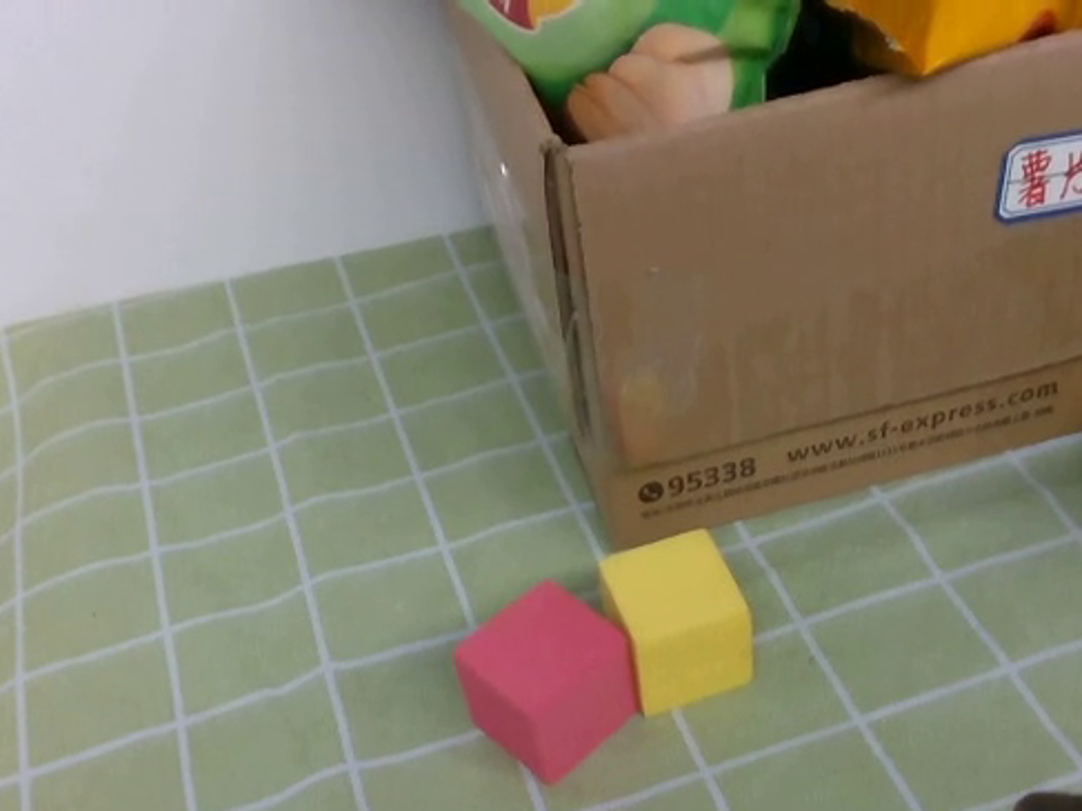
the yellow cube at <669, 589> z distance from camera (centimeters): 38.8
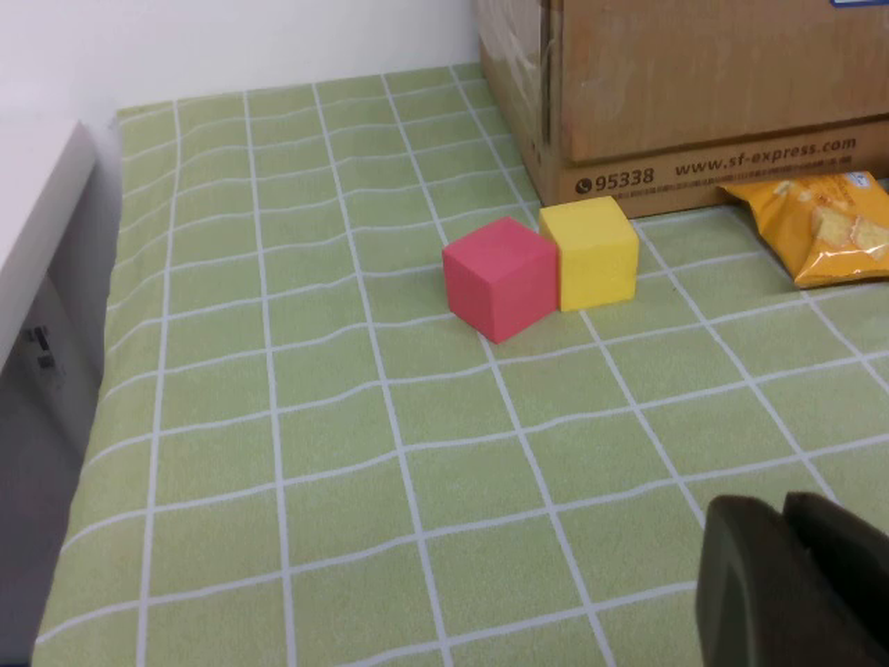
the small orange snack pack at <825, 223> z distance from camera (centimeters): 37.6
